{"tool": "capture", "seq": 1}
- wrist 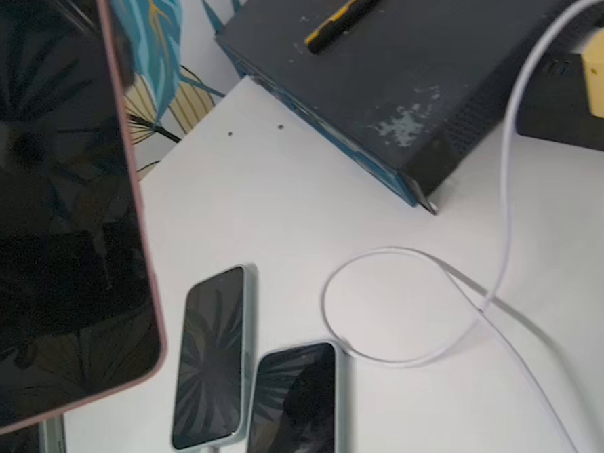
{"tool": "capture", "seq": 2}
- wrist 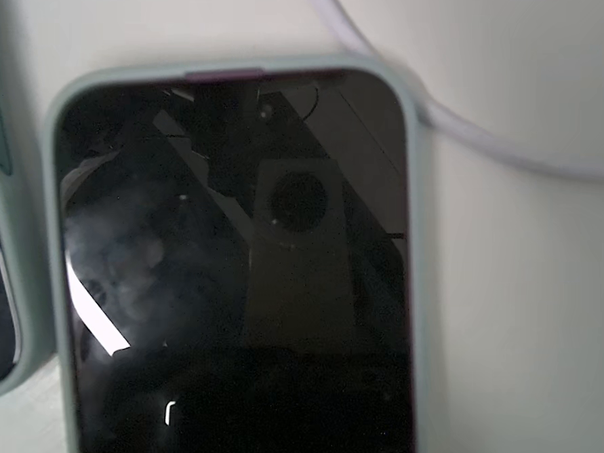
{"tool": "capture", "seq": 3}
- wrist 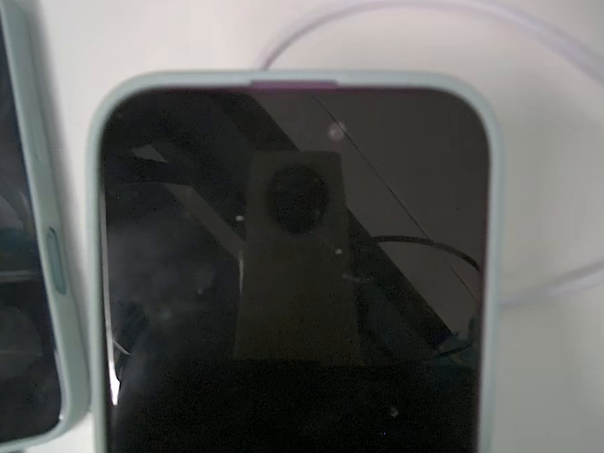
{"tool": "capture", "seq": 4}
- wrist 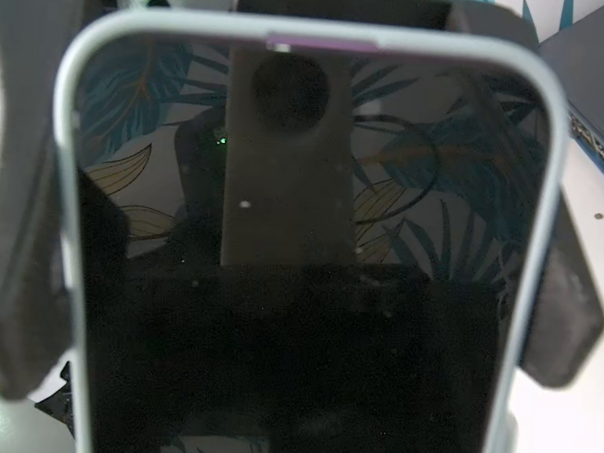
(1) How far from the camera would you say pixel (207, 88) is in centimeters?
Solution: 6.6
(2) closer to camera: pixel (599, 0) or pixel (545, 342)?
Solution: pixel (545, 342)
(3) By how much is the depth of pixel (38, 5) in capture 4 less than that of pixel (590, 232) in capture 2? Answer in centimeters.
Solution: 2.9
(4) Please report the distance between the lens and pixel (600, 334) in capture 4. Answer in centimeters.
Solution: 6.7
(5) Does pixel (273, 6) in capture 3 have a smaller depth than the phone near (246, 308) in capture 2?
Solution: no
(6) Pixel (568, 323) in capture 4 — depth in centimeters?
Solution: 6.9
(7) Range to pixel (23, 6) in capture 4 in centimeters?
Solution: 7.5
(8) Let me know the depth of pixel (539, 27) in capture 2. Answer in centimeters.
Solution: 10.2
